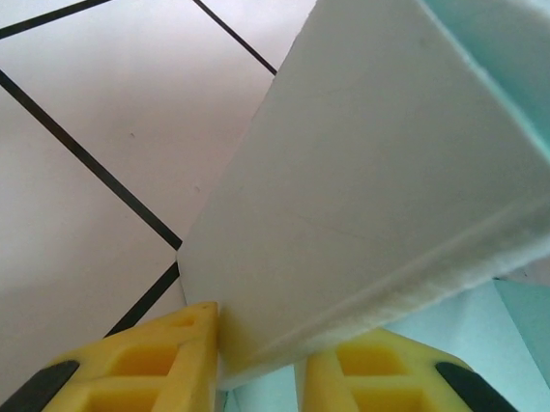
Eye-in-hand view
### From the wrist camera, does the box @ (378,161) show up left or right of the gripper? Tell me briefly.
From the hand's current position, the box @ (378,161) is to the right.

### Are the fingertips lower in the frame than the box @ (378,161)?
Yes.

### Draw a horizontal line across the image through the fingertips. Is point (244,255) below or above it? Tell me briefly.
In the image, point (244,255) is above the fingertips.

